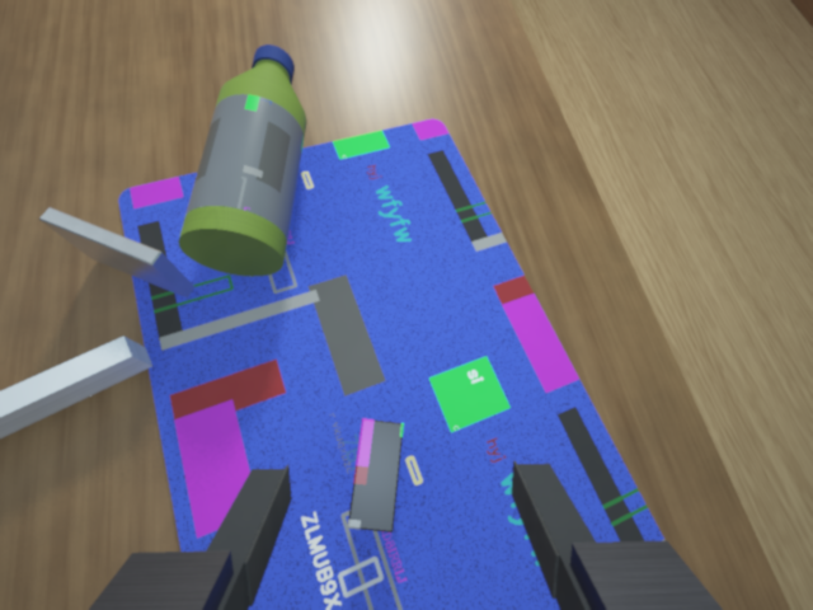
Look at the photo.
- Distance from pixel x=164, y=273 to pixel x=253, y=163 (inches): 3.3
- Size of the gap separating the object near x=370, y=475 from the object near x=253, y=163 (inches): 4.4
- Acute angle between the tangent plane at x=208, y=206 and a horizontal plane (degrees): 15
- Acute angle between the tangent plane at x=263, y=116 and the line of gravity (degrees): 68
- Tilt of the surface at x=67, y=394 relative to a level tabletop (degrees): 89
